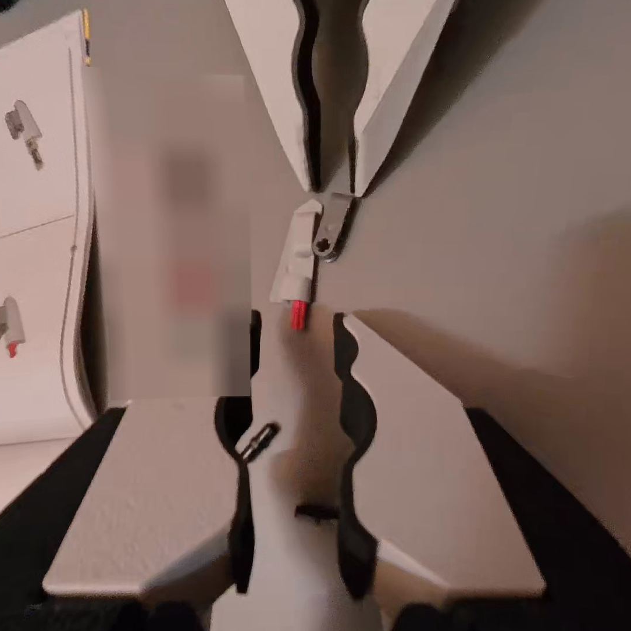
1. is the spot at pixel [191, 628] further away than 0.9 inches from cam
yes
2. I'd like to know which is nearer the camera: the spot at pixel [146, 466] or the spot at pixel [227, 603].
the spot at pixel [146, 466]
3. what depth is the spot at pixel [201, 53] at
about 8.1 inches
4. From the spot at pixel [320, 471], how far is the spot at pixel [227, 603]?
about 2.3 inches
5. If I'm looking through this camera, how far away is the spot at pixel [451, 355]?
about 5.9 inches
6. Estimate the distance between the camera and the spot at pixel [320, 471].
about 6.0 inches
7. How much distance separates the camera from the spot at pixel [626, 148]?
about 5.9 inches
